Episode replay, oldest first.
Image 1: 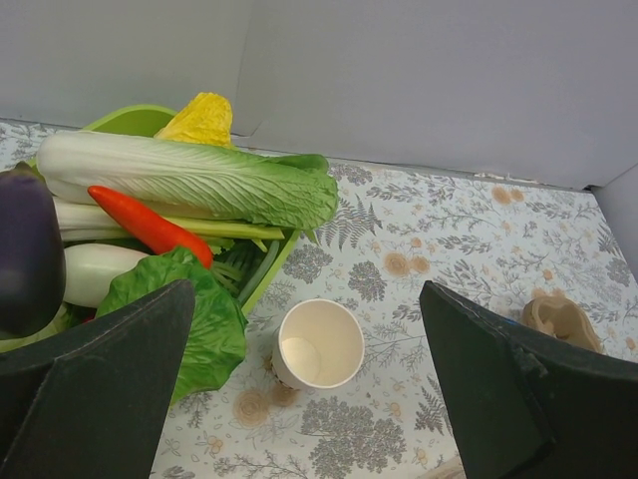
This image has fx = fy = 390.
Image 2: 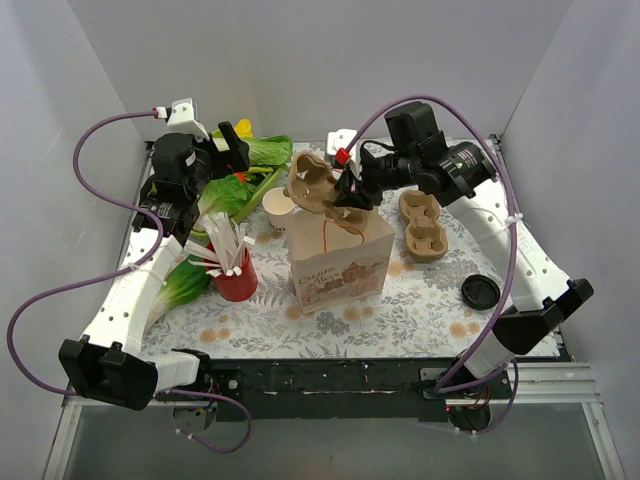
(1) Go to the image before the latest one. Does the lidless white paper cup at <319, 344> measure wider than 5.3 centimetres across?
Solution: yes
